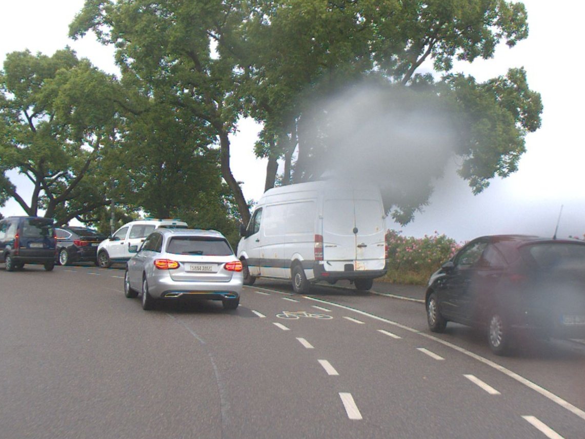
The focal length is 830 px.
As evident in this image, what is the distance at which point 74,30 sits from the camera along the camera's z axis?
3307 centimetres

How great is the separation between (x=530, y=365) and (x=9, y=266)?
81.5 feet

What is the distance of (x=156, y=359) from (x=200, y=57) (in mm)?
26145

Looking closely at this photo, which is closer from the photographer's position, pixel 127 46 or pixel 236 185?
pixel 127 46

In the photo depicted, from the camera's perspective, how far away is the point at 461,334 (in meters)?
12.2

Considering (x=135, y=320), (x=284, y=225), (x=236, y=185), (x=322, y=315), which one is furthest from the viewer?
(x=236, y=185)

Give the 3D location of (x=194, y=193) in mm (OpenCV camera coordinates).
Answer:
(-4456, -1141, 37742)

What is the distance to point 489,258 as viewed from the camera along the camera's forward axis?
1119cm

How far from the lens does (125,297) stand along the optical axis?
17.4 metres

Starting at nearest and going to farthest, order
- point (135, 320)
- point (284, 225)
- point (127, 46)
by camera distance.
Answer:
1. point (135, 320)
2. point (284, 225)
3. point (127, 46)

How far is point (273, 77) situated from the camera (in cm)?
2580

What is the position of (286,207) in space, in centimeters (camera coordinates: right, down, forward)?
(-14, -29, 2108)

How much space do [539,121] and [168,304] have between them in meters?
19.9

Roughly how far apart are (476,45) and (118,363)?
2454cm

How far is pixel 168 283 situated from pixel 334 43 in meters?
14.9

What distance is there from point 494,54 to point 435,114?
6.99m

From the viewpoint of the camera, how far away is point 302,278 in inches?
792

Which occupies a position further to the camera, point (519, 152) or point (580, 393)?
point (519, 152)

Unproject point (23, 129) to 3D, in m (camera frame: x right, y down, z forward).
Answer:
(-12.56, -4.00, 38.74)

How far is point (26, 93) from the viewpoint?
4127 cm

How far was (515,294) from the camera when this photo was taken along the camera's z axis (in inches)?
395

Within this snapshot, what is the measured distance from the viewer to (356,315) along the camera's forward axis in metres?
14.6

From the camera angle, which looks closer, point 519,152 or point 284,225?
point 284,225
